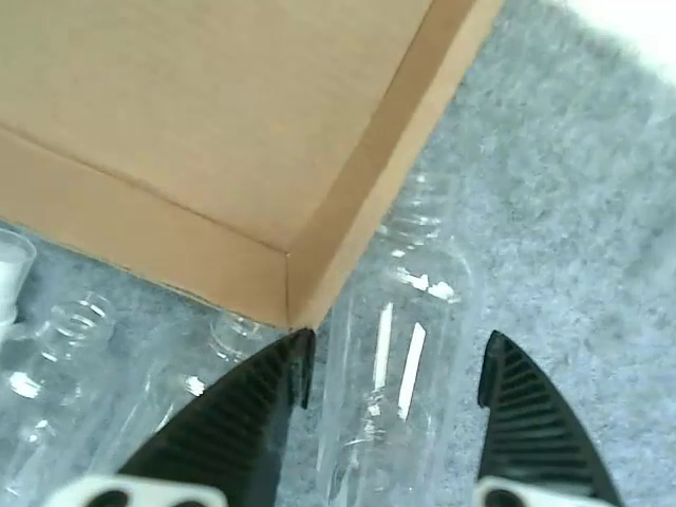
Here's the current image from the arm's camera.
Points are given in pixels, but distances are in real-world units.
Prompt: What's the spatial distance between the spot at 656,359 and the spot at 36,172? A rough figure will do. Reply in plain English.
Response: It comes to 20 cm.

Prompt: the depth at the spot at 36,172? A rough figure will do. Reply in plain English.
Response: It's 13 cm away.

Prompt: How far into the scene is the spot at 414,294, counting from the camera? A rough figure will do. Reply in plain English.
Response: About 16 cm from the camera.

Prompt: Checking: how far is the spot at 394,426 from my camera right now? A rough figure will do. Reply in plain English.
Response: Close to 18 cm.

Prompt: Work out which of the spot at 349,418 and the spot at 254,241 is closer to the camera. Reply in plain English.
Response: The spot at 254,241.

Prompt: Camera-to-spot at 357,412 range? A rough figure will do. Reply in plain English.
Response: It's 18 cm away.

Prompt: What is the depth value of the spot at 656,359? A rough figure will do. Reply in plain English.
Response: Around 17 cm.

